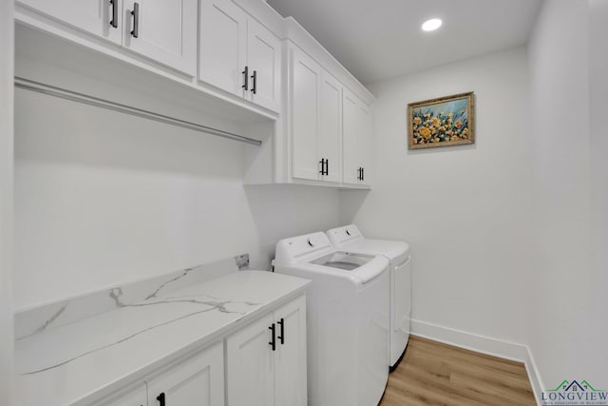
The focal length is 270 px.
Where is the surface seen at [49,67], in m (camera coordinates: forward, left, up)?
(1.01, 0.94, 0.50)

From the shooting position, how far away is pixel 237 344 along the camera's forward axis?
1116 mm

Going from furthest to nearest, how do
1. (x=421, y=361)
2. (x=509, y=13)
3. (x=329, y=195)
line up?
(x=329, y=195) → (x=421, y=361) → (x=509, y=13)

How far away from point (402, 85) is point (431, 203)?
4.05ft

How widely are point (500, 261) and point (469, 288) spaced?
0.36 meters

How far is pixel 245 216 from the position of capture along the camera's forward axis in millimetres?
1879

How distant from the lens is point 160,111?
1.37 meters

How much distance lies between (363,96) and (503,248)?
188 centimetres

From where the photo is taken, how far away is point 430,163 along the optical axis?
8.73 ft

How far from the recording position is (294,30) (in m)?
1.70

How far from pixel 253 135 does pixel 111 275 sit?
3.58 ft

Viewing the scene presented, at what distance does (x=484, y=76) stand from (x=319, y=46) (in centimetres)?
157

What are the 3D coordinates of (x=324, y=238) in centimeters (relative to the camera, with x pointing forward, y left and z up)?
(226, -17, -29)

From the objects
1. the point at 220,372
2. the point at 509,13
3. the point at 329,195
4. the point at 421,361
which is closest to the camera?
the point at 220,372

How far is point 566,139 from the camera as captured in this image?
1.29 m

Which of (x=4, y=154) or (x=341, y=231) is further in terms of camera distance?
(x=341, y=231)

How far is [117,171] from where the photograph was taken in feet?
4.00

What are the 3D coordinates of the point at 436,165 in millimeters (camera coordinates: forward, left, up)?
(2635, -1279, 358)

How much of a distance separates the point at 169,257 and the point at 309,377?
1.12 meters

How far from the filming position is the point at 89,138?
1134 millimetres

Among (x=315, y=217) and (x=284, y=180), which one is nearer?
(x=284, y=180)

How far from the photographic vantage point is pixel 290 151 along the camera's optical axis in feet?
5.68

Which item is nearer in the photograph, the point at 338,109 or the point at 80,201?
the point at 80,201
